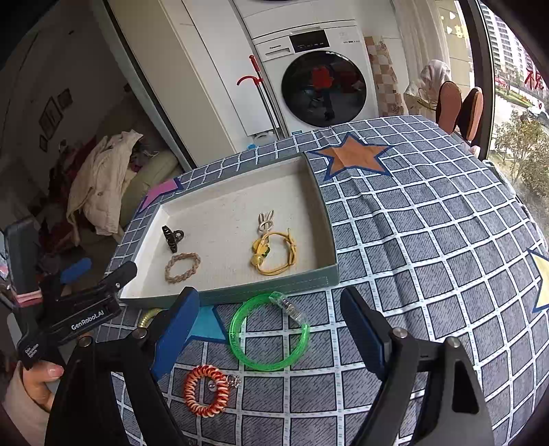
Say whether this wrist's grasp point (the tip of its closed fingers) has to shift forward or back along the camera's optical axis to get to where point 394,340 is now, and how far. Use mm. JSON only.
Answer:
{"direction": "back", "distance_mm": 64}

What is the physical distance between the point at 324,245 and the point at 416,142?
0.29m

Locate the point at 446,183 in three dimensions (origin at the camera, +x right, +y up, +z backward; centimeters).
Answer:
(24.9, 7.1, -21.0)

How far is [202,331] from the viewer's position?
8.17 inches

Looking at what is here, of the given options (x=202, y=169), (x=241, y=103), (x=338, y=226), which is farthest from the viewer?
(x=241, y=103)

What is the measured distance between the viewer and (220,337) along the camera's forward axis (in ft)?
0.64

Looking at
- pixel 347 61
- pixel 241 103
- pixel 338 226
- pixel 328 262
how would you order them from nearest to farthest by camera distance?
pixel 328 262
pixel 338 226
pixel 347 61
pixel 241 103

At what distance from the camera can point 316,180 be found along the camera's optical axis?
25.5 centimetres

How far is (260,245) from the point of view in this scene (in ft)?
0.80

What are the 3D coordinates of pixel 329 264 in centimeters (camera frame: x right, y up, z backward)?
(6.1, -3.0, -20.4)

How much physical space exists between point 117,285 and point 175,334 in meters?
0.13

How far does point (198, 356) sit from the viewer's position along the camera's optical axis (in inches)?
7.36

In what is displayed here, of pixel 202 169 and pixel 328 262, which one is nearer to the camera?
pixel 328 262

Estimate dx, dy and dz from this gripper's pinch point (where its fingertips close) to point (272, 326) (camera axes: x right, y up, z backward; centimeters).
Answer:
(0.3, -5.1, -5.9)

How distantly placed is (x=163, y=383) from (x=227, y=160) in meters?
0.45

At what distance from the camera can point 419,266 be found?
16.7 cm

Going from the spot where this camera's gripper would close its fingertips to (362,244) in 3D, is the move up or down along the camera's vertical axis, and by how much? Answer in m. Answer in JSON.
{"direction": "up", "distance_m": 0.026}

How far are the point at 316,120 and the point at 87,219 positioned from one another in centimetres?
149.8

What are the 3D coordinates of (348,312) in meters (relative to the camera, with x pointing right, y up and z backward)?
(0.042, -0.041, -0.099)

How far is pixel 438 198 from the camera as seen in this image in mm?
206

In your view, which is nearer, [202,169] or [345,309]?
[345,309]

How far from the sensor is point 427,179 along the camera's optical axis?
230mm

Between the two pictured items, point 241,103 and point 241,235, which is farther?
point 241,103

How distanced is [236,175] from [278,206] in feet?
0.33

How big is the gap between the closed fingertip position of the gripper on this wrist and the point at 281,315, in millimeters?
76

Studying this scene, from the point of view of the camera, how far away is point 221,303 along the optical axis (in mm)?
220

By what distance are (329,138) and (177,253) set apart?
35.7 centimetres
